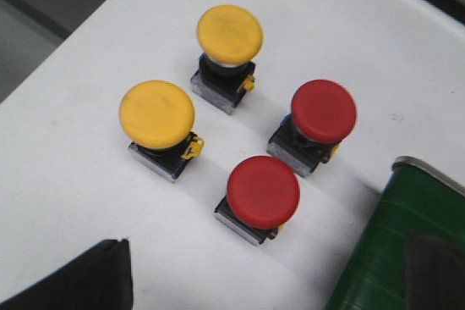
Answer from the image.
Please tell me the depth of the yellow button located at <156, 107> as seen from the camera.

It's 21.7 centimetres away.

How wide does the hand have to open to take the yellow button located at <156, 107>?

Around 3.7 centimetres across.

